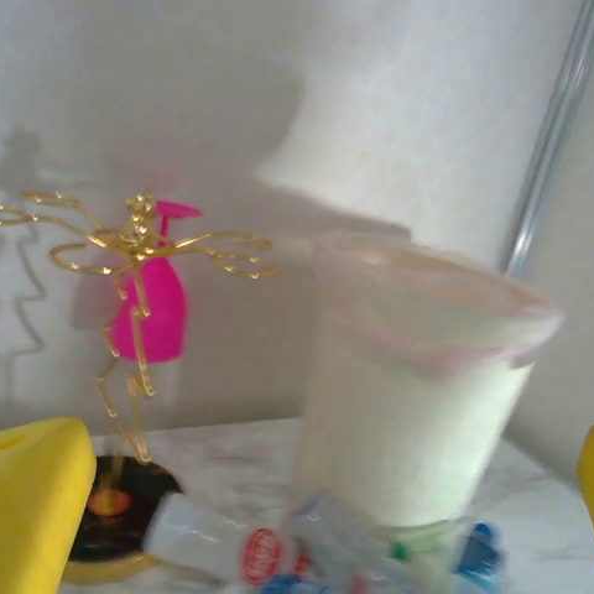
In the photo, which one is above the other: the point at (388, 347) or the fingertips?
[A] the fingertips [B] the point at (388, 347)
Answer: [B] the point at (388, 347)
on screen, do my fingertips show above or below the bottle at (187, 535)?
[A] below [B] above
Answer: [B] above
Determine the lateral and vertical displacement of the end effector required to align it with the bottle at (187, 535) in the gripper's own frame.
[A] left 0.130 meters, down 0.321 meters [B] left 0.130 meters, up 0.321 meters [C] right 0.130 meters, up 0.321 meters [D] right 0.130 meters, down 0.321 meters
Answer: [A] left 0.130 meters, down 0.321 meters
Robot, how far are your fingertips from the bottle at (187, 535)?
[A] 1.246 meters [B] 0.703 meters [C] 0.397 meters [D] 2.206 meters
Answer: [C] 0.397 meters
